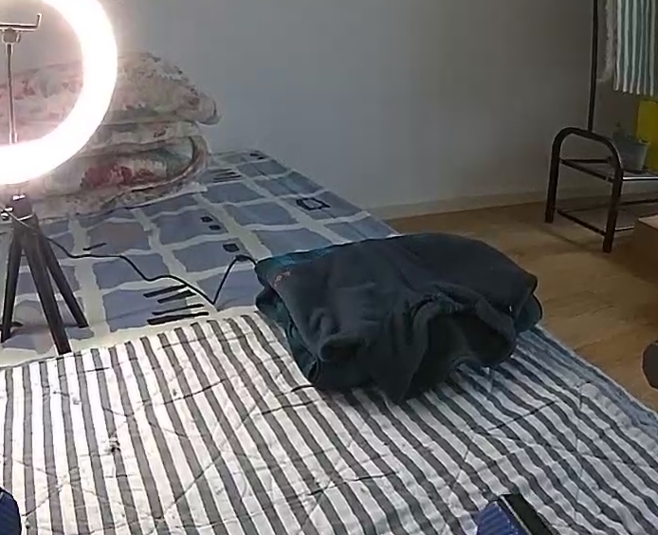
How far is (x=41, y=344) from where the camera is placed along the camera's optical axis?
69.9 cm

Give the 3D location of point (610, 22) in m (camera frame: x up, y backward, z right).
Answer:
(0.957, -1.912, 1.103)

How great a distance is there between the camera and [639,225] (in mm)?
2023

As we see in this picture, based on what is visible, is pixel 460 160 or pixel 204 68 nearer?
pixel 204 68

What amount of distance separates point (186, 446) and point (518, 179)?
2.131m

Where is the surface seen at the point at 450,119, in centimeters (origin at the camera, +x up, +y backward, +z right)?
(55.3, -209.8, 46.3)

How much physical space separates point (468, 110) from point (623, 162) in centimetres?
68.3

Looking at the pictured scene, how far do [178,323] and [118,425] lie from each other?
0.236 metres

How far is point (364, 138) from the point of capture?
77.05 inches

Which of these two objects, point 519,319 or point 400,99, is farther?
point 400,99

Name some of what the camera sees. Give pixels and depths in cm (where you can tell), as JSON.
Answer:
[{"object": "checked sheet", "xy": [147, 247], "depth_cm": 102.8}, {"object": "ring light", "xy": [7, 87]}]

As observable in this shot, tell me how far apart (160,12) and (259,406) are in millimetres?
1340

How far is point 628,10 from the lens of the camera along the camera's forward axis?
74.69 inches

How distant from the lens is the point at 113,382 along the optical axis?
615mm

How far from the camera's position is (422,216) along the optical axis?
2159 mm

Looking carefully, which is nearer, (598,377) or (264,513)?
(264,513)

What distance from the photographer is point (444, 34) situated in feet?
6.410

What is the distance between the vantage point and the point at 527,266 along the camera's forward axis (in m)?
1.733
